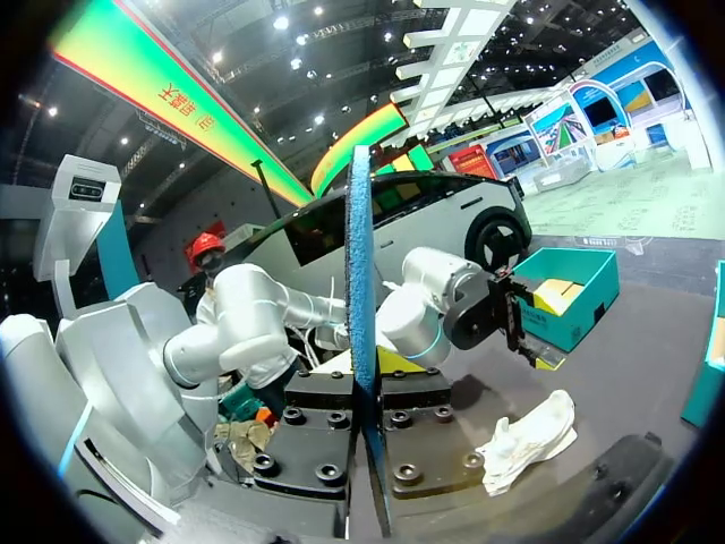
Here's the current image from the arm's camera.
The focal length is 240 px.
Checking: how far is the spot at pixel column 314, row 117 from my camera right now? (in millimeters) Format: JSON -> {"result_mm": 5888}
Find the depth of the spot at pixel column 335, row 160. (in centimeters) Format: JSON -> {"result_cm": 633.6}
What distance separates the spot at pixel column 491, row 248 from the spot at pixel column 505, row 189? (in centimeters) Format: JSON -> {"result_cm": 83.6}
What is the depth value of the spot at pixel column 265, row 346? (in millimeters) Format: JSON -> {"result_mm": 378}
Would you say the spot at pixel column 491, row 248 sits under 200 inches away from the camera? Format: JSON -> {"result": true}
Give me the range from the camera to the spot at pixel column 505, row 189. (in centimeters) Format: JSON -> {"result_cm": 271.4}
